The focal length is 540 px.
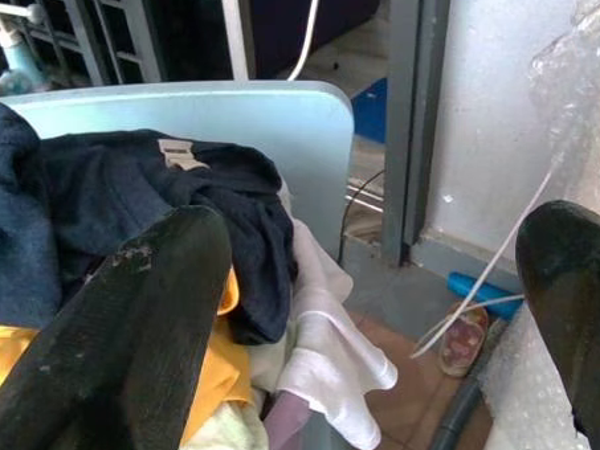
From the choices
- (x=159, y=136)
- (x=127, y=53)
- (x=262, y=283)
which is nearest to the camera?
(x=262, y=283)

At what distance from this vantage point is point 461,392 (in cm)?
87.4

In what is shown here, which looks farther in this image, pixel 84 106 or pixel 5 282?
pixel 84 106

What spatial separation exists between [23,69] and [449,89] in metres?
0.934

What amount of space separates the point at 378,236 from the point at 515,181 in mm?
316

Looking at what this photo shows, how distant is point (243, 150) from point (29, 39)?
110.6 centimetres

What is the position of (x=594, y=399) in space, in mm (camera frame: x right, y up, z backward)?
(43, -25, -77)

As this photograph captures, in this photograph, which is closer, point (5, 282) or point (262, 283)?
point (5, 282)

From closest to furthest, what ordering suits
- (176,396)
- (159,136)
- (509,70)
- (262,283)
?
(176,396), (262,283), (159,136), (509,70)

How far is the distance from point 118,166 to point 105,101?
7.47 inches

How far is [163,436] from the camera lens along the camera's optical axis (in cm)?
7.6

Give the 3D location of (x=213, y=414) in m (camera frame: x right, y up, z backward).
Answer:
(-0.037, -0.084, -0.247)

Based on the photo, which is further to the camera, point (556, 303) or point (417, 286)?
point (417, 286)

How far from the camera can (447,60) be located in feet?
2.685

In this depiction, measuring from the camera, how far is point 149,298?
7.0 centimetres

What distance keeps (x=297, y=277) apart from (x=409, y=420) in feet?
2.050

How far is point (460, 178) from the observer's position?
0.914 metres

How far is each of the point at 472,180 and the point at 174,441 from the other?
2.910 ft

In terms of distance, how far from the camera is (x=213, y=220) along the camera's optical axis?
102mm

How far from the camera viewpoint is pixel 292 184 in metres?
0.506

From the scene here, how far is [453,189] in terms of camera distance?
36.72 inches

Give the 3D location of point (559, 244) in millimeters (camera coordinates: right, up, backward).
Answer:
(43, -3, -86)

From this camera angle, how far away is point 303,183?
50.6cm
